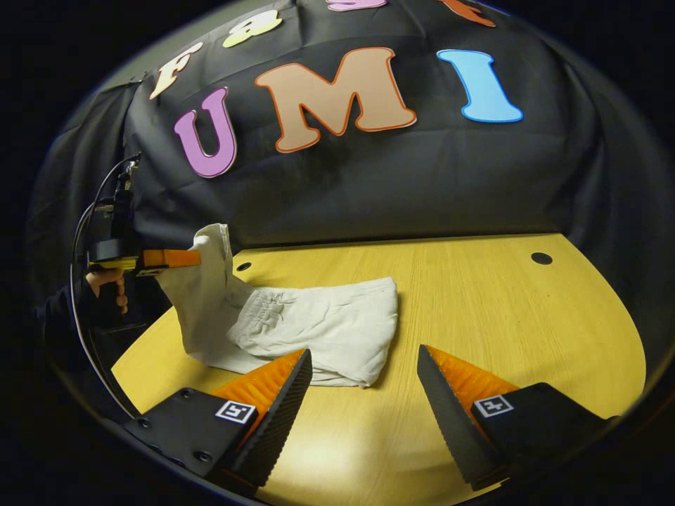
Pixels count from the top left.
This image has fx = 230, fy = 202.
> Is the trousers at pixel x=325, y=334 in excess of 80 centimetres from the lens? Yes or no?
no
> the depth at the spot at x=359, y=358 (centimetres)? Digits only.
25.9
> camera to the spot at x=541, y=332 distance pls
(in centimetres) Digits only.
21.7
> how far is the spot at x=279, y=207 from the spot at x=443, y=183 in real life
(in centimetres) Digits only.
45.9
